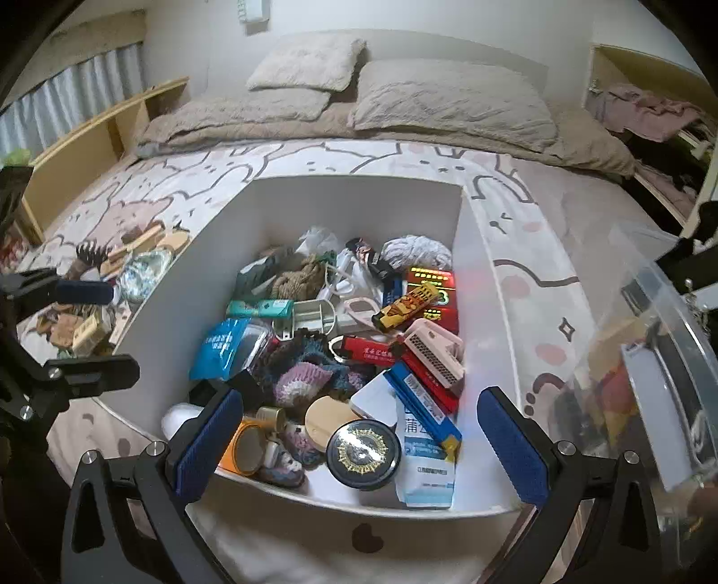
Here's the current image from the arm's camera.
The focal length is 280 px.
Hey, which is nearer the camera, the spot at pixel column 328, row 519 or the spot at pixel column 427, row 228?
The spot at pixel column 328, row 519
Depth of the spot at pixel column 405, row 402 from the viewer (cm)?
~19.7 cm
Distance from camera: which is greater, the spot at pixel column 467, row 431 or the spot at pixel column 498, row 248?
The spot at pixel column 498, row 248
Which of the spot at pixel column 309, row 343 and the spot at pixel column 245, row 243 is at the greater distance from the camera?
The spot at pixel column 245, row 243
